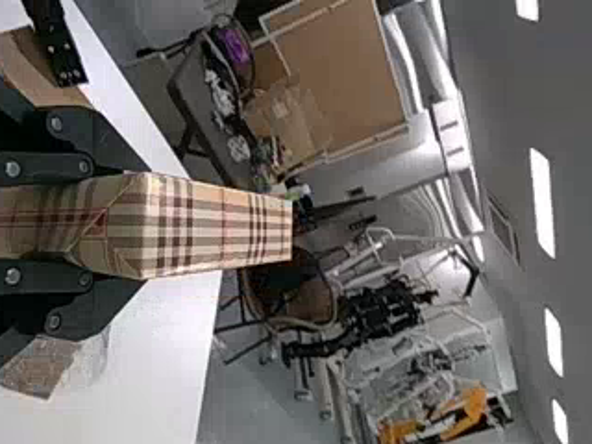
Q: Please compute the straight-line distance between the surface at [319, 56] and the surface at [200, 391]. (in m)
A: Around 3.25m.
Q: Let me know the depth of the surface at [552, 359]. (in m)
A: It's 5.55m away.
Q: Compute the depth of the surface at [333, 60] in camera coordinates. (in m)
A: 3.41m or so.
Q: How far back from the lens is the surface at [561, 333], in m?
A: About 4.83m from the camera.
Q: I'd like the distance from the camera to the surface at [520, 19]. (in m)
A: The surface at [520, 19] sits about 2.96m away.
Q: How much distance separates the camera from the surface at [319, 56], in m?
A: Its depth is about 3.39m.
Q: Work out how far the surface at [561, 333] is from the surface at [520, 19]. (in m)
A: About 3.83m, straight-line.
